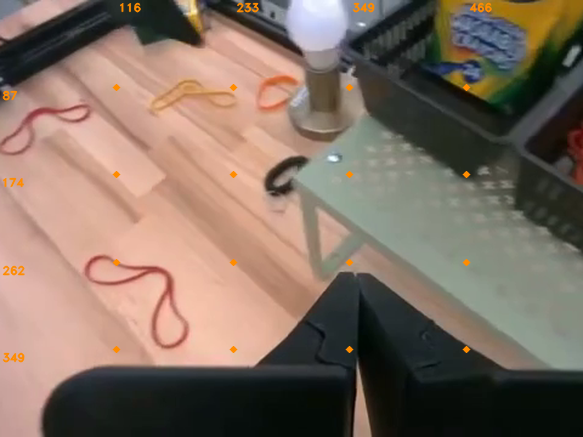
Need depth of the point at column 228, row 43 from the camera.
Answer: around 58.9 cm
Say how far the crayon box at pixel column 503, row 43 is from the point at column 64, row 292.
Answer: around 42.9 cm
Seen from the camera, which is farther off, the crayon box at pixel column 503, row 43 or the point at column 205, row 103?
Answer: the point at column 205, row 103
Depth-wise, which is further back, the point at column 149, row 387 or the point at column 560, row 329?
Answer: the point at column 560, row 329
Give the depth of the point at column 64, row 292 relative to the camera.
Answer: around 40.1 cm
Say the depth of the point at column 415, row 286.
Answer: around 35.6 cm
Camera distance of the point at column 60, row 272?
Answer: around 41.4 cm
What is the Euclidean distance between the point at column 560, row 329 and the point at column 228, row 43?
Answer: around 56.3 cm
